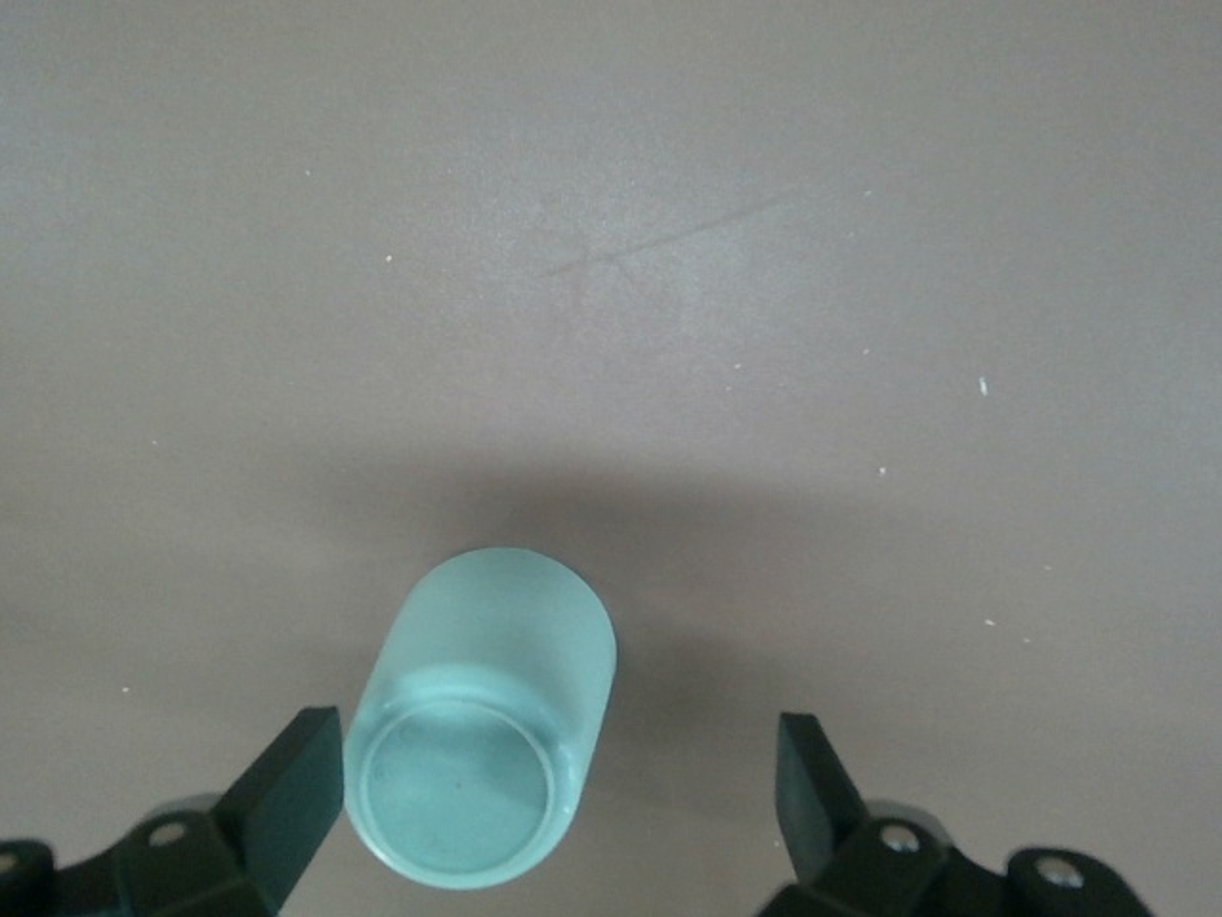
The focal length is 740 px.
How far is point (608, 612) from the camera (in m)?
0.251
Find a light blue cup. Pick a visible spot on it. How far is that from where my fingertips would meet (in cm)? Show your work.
Where the fingertips would meet: pixel (567, 730), depth ≈ 16.4 cm
Light blue cup: pixel (468, 749), depth ≈ 16.7 cm
Ahead = object depth − fingertip depth = 16.7 − 16.4 = 0.3 cm
Right of the fingertips ≈ -2.3 cm
Down from the fingertips ≈ 0.6 cm
Distance = √(ahead² + right² + down²) = √(0.3² + (-2.3)² + 0.6²) = 2.4 cm
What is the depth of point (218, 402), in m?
0.244
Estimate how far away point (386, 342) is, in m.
0.241
